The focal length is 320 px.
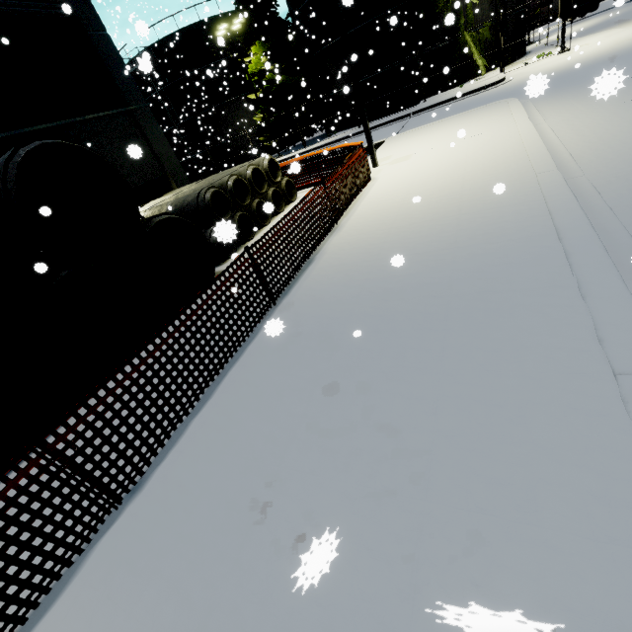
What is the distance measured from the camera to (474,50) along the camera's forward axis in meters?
21.9

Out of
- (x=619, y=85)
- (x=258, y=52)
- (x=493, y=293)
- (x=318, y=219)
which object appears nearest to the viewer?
(x=619, y=85)

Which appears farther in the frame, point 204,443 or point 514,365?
point 204,443

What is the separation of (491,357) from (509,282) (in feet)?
4.17

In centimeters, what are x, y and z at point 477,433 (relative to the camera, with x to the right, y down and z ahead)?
(126, 91, 246)

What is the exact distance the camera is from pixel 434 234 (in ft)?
17.8

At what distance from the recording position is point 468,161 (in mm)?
8070

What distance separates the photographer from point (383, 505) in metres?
2.28

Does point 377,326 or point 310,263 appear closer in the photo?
point 377,326

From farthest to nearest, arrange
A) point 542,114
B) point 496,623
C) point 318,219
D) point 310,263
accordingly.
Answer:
point 542,114 → point 318,219 → point 310,263 → point 496,623

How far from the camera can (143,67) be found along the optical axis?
14.2ft

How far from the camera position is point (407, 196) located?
7.55 meters

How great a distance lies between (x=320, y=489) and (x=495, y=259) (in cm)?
361

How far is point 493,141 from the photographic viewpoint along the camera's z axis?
8.70 m

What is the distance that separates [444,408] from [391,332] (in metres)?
1.23

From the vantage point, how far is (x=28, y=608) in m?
2.53

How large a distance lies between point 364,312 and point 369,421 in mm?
1717

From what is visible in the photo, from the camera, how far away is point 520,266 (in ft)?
12.8

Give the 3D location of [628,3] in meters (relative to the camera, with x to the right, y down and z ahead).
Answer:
(31.90, -31.90, 32.25)

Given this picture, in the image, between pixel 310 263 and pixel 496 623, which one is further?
pixel 310 263

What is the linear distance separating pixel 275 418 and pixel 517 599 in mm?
2265

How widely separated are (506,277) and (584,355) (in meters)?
1.40

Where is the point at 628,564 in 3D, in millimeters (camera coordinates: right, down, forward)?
(1621, 1288, 1639)
